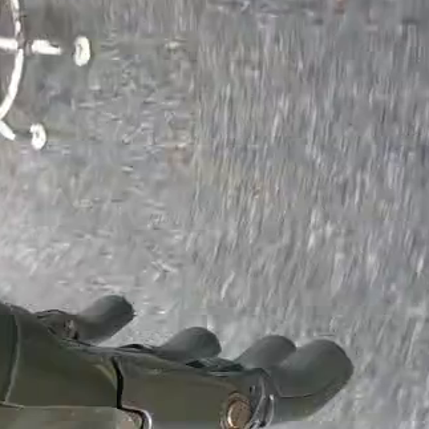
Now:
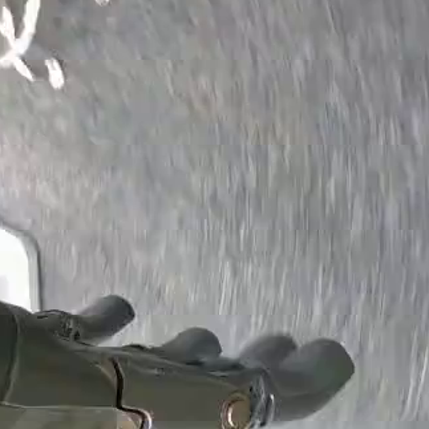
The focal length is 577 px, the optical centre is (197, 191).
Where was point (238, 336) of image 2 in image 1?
hidden
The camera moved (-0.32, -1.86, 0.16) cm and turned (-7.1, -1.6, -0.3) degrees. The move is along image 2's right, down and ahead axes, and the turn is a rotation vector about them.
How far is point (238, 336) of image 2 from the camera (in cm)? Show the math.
In image 1: hidden, so can't triangulate
Estimated depth: about 83.6 cm
